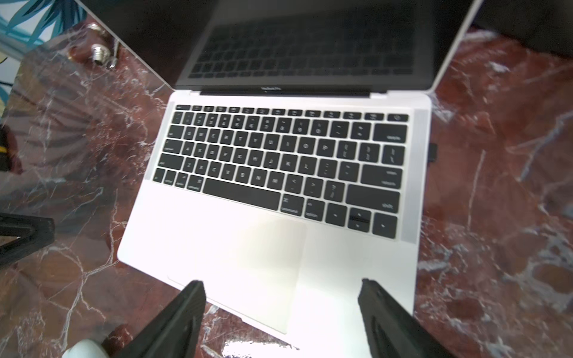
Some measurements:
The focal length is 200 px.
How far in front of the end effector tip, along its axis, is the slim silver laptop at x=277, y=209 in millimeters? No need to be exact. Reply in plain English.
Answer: Close to 98 mm.
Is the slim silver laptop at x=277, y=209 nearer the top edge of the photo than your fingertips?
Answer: Yes.
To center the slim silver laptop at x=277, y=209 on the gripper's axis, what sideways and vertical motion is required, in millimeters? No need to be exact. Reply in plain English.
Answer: Move the gripper 5 mm left and 25 mm down.
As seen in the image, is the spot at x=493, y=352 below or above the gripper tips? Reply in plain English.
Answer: In the image, the spot at x=493, y=352 is below the gripper tips.
